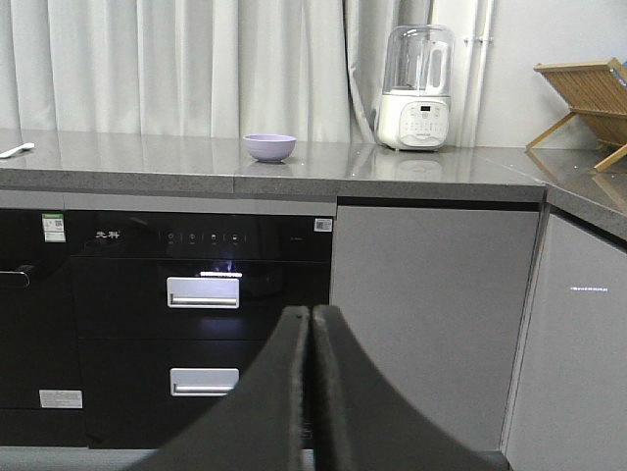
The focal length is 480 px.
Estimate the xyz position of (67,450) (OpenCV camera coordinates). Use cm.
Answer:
(-62.4, 58.8, 125.5)

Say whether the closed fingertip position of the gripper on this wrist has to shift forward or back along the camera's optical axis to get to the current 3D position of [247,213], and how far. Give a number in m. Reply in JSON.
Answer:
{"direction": "forward", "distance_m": 0.964}

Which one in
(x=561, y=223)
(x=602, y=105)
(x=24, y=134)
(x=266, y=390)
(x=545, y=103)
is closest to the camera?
(x=266, y=390)

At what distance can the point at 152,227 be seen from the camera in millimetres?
1086

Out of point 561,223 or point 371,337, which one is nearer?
point 561,223

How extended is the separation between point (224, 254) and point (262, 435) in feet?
3.495

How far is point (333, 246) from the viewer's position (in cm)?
111.5

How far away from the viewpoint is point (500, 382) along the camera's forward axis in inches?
48.72

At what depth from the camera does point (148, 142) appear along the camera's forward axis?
4.778 feet

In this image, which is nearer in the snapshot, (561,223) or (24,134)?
(561,223)

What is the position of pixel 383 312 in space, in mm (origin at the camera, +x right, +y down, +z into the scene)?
(169, 221, 1166)

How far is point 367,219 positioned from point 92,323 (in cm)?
68.3

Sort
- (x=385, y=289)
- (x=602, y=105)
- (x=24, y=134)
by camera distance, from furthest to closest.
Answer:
(x=24, y=134)
(x=602, y=105)
(x=385, y=289)

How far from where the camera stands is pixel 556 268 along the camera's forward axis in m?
1.044

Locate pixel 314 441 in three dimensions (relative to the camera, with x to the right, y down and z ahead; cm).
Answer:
(0.0, 4.4, 9.8)

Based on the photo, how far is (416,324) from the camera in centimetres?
117.9

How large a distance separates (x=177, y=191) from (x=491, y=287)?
2.452ft

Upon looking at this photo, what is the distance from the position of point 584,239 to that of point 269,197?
0.635 meters

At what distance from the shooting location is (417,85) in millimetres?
1508

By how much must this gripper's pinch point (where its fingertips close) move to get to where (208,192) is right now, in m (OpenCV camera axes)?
(-0.226, -0.089, 0.939)

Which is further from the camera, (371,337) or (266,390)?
(371,337)

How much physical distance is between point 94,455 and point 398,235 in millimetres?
957

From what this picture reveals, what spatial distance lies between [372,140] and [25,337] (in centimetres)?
115.7

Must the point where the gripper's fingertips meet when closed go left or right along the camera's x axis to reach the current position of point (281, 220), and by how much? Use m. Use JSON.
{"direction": "left", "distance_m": 0.069}

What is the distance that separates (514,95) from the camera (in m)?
1.649

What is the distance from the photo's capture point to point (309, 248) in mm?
1115

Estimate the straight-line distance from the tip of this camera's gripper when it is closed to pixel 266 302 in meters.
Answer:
1.050
